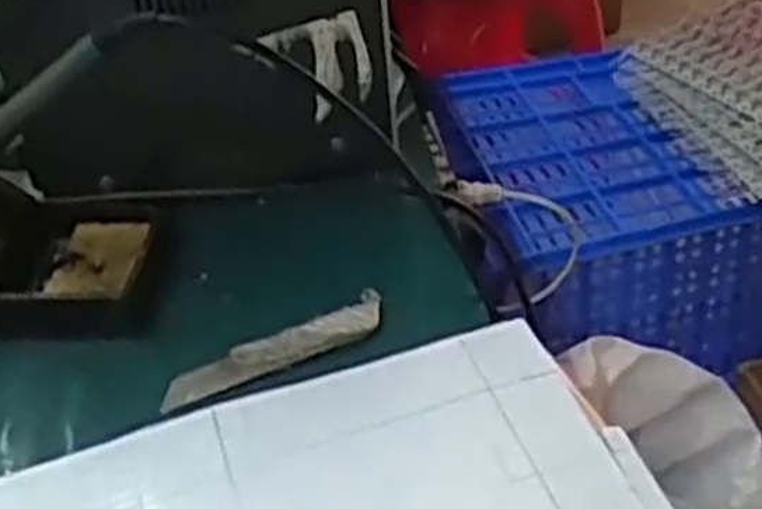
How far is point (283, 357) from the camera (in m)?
0.47
